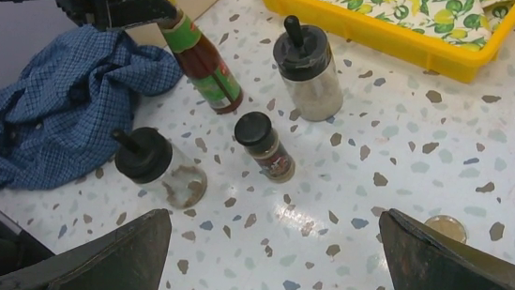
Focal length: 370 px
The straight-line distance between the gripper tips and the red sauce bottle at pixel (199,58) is 35 centimeters.
